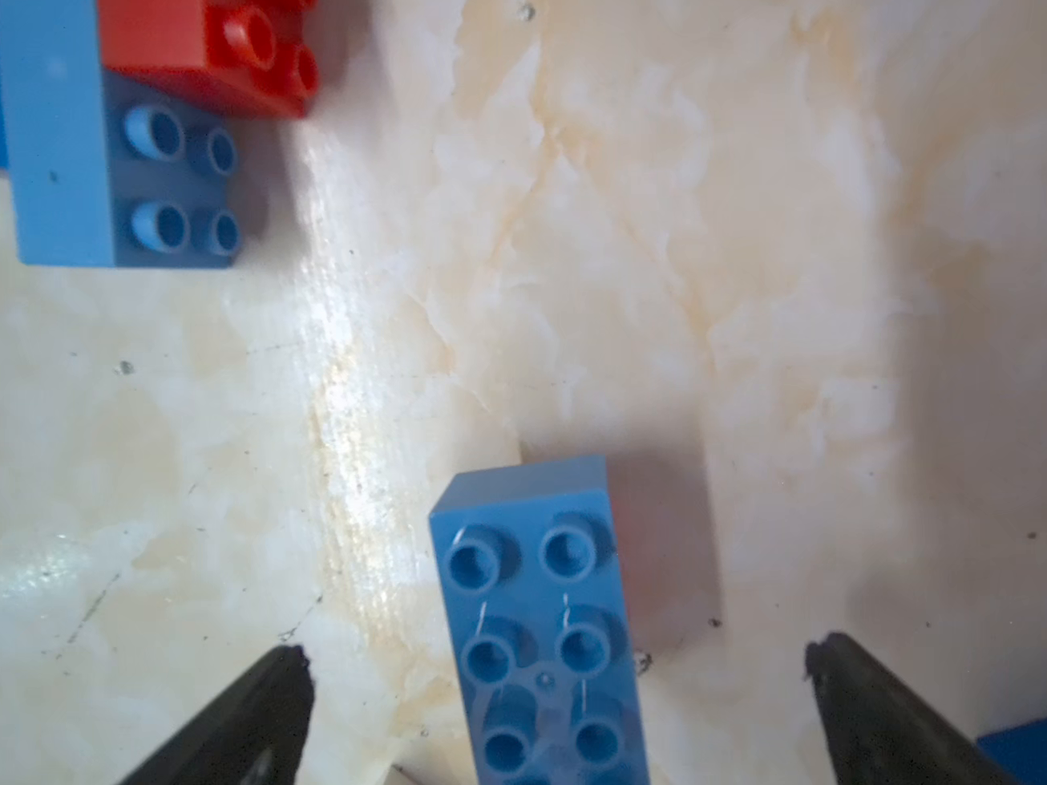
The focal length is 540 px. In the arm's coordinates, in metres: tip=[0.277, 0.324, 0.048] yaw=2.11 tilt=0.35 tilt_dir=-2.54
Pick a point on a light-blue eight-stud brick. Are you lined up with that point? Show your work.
Light-blue eight-stud brick: pixel (538, 702)
Where the gripper would land: (565, 676)
Offset right in the image ≈ -0.004 m
Offset up in the image ≈ -0.005 m
Image right, in the arm's axes = (cos(yaw), sin(yaw)) = (cos(2.11), sin(2.11)) = (-0.513, 0.858)
Image up, in the arm's axes = (-sin(yaw), cos(yaw)) = (-0.858, -0.513)
Move = offset right * image right + offset up * image up = -0.004 * (-0.513, 0.858) + (-0.005) * (-0.858, -0.513) = (0.006, -0.001) m
Target = tip + move = (0.277, 0.324) + (0.006, -0.001) = (0.283, 0.323) m
Distance to move = sqrt(0.006^2 + (-0.001)^2) = 0.006 m
Lined up (within 0.02 m)? 0.006 < 0.02, so yes
